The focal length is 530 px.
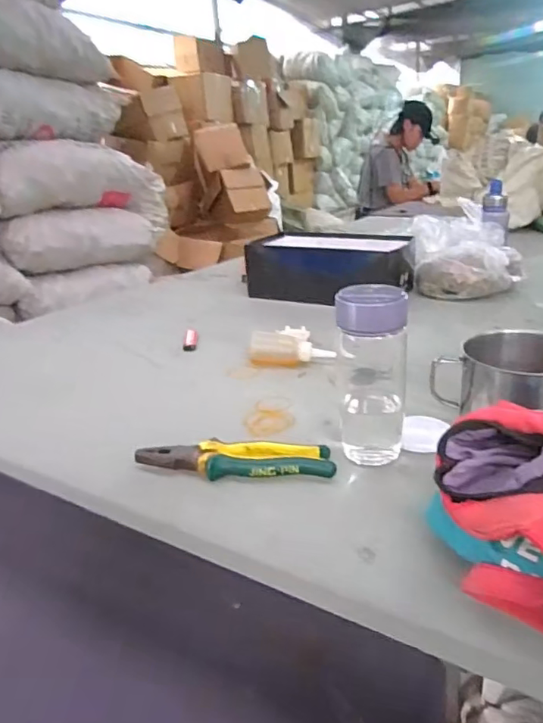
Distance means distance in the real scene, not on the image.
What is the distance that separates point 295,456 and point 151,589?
236 millimetres

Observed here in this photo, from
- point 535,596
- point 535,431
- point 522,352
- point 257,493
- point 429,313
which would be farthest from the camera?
point 429,313

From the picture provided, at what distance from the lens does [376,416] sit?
53.9cm

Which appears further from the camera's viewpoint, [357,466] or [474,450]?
[357,466]

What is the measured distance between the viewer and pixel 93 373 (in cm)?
91.7

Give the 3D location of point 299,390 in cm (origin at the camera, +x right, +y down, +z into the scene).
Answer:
(3.9, 3.9, 71.4)

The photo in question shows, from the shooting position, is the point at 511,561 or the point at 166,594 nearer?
the point at 511,561

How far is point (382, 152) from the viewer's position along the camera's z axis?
2.518 meters

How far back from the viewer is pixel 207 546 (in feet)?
1.455

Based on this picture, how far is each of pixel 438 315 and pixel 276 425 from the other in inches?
17.84

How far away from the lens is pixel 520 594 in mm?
316

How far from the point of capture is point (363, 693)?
0.491 m

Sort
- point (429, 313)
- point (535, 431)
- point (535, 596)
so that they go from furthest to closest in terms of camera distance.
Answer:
point (429, 313)
point (535, 431)
point (535, 596)

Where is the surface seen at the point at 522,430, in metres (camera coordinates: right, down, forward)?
(0.179, 0.049, 0.364)

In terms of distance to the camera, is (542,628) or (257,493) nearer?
(542,628)

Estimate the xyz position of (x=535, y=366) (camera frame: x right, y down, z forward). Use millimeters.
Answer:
(305, 6, 590)

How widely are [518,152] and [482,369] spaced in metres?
1.373

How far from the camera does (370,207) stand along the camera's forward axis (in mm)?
2599

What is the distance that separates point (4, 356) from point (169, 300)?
0.303 metres

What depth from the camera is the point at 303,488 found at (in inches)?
19.69

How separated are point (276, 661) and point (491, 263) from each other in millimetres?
797

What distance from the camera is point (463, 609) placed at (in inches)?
13.83

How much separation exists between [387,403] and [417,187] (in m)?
2.321
